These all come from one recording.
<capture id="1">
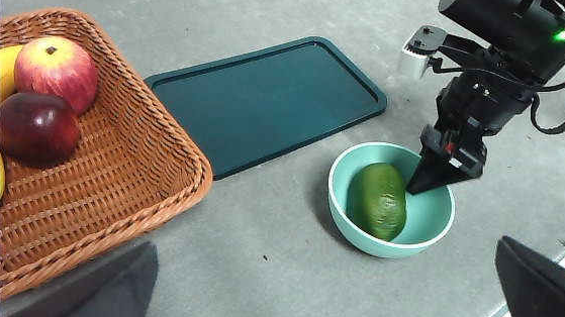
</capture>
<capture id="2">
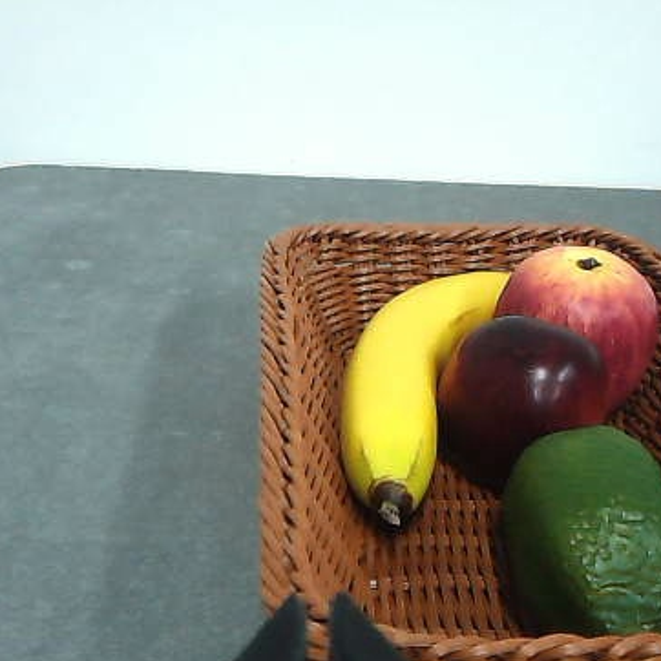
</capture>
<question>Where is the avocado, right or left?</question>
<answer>Right</answer>
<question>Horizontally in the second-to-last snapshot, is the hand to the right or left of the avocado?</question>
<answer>Left</answer>
